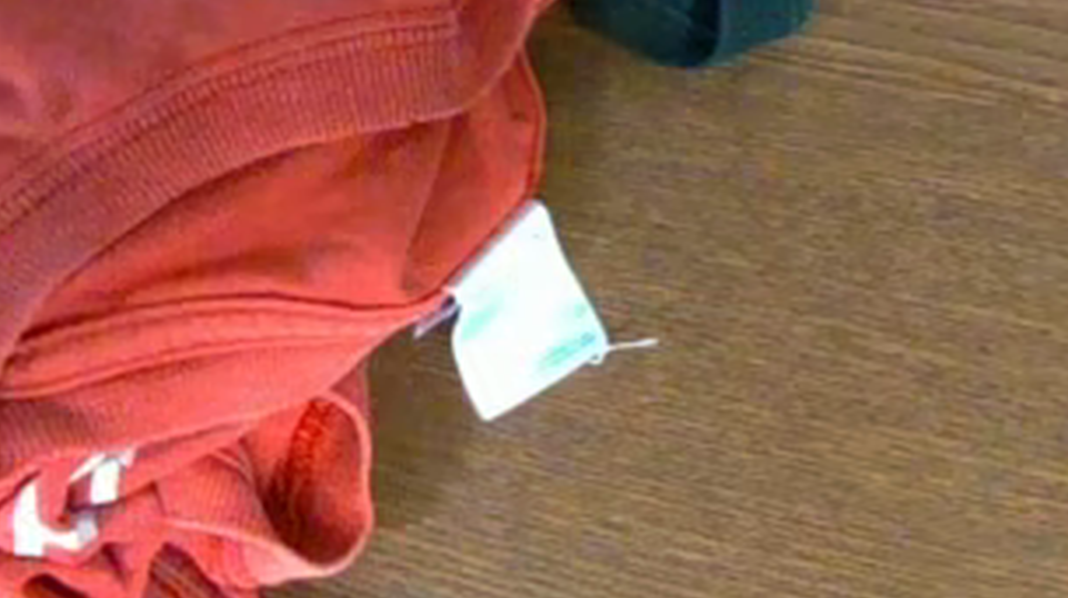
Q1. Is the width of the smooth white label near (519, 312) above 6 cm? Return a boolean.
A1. false

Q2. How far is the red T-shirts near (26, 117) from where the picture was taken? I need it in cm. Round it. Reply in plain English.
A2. From the viewpoint of this photo, the red T-shirts near (26, 117) is 19 cm away.

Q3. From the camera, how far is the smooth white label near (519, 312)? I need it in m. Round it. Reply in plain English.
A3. The smooth white label near (519, 312) appears at a camera distance of 0.25 m.

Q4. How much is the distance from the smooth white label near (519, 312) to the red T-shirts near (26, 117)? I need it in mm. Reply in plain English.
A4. The distance from the smooth white label near (519, 312) to the red T-shirts near (26, 117) is 98 mm.

